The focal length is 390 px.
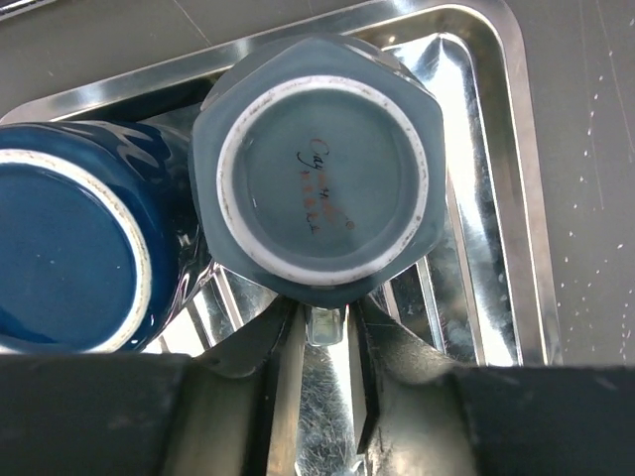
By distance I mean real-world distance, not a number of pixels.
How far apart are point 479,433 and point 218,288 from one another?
0.193 meters

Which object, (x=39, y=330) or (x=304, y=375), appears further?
(x=304, y=375)

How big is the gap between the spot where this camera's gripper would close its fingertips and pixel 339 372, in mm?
98

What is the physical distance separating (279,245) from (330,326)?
48 millimetres

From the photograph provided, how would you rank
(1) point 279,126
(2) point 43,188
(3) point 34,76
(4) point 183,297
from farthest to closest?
(3) point 34,76 → (4) point 183,297 → (2) point 43,188 → (1) point 279,126

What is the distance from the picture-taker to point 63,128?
0.115m

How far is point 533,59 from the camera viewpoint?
7.39 inches

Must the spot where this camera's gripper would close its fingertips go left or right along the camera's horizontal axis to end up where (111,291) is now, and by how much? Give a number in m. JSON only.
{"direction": "left", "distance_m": 0.065}

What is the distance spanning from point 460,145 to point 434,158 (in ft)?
0.388

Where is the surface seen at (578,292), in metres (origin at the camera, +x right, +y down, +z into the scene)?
(0.148, 0.031, 0.221)

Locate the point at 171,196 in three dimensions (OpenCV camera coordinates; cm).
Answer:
(-5.0, -1.4, 12.8)

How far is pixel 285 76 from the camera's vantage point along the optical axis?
0.084 meters

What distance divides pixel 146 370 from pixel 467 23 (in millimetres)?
199

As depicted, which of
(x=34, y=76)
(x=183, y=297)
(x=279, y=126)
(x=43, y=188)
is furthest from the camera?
(x=34, y=76)

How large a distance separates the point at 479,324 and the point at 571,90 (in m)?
0.132

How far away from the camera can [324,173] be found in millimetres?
92

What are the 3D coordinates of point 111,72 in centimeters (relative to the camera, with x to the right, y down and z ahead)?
(-9.8, -7.7, 17.9)

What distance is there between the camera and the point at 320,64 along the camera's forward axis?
3.30 inches

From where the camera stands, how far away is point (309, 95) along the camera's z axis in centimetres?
8.5

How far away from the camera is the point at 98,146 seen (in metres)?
0.113

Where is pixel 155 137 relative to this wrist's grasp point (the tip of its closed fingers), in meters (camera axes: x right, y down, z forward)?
(-0.066, -0.058, 0.000)

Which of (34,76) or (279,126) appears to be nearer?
(279,126)

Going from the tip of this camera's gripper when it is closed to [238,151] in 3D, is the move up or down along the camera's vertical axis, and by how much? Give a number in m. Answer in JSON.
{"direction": "up", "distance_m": 0.039}

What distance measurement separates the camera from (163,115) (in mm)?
188

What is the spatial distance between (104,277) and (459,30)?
0.182 m

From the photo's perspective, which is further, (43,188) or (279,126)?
(43,188)

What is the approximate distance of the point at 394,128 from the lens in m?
0.089
